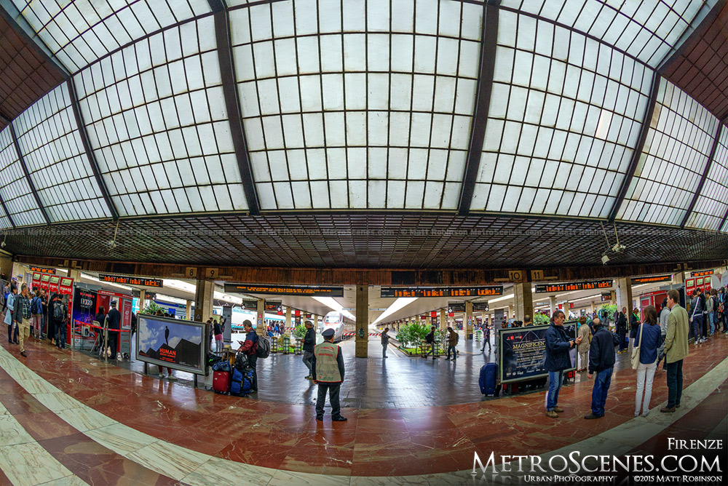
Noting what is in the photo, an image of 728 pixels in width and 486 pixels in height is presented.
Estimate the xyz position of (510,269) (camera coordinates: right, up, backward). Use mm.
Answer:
(9409, -1704, -20875)

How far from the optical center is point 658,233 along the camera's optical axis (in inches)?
585

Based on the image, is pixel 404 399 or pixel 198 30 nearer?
pixel 404 399

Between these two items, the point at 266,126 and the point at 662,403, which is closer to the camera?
the point at 662,403

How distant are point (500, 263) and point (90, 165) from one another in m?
20.7

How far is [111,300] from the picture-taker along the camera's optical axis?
13055 millimetres

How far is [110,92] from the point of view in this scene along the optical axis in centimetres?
1167

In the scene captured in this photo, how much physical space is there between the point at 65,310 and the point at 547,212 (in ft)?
63.8

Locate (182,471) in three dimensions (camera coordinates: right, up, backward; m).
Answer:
(-2.19, -2.75, -3.92)

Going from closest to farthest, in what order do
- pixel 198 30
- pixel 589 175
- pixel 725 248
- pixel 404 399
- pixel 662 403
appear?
pixel 662 403
pixel 404 399
pixel 198 30
pixel 589 175
pixel 725 248

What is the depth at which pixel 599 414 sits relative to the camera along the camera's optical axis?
5.35 m

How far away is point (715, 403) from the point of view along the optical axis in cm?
388

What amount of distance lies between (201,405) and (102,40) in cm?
1207

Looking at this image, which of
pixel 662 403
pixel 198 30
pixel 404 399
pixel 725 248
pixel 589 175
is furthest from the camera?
pixel 725 248

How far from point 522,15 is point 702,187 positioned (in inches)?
474

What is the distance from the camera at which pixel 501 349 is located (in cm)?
834

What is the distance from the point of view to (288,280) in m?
20.8

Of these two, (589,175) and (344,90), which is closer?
(344,90)

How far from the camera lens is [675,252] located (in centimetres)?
1855

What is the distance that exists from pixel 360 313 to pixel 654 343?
16276 millimetres

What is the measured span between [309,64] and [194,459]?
10.2 m

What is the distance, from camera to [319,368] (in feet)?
21.0

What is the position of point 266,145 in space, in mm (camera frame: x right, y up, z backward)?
(-3401, 3376, -11305)
